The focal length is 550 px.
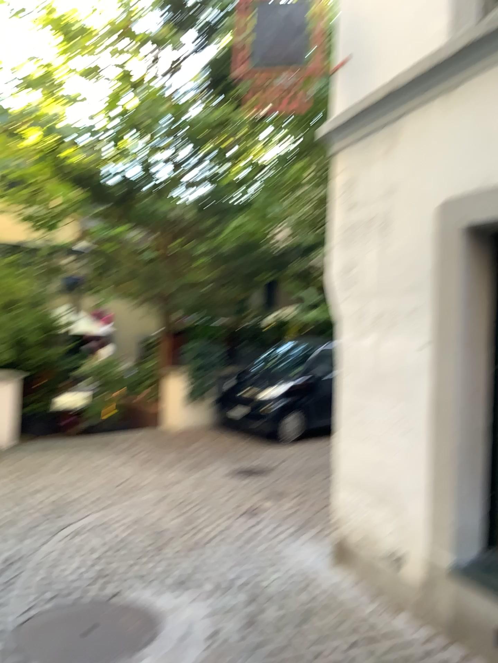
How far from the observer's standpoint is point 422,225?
2949 millimetres

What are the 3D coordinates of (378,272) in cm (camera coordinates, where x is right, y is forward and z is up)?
(79, 333, 31)

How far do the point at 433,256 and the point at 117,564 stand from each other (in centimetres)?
268

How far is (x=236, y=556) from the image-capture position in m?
3.64

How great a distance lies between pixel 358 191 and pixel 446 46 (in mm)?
1030

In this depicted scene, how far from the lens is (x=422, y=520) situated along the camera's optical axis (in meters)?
2.88

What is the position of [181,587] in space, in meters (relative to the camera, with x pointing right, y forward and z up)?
(-0.38, 3.19, -1.52)

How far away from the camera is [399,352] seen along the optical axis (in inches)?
123

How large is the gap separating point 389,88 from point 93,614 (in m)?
3.31

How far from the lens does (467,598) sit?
256 centimetres

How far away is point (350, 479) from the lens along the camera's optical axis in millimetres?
3537

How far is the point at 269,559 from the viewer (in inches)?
141

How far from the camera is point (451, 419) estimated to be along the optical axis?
8.82ft

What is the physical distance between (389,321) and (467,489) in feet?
3.34

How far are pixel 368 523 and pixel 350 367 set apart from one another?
37.3 inches

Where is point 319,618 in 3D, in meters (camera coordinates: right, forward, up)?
(0.36, 2.78, -1.48)

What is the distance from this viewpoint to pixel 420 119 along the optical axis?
3021 millimetres

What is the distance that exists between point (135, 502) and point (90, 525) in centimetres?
61
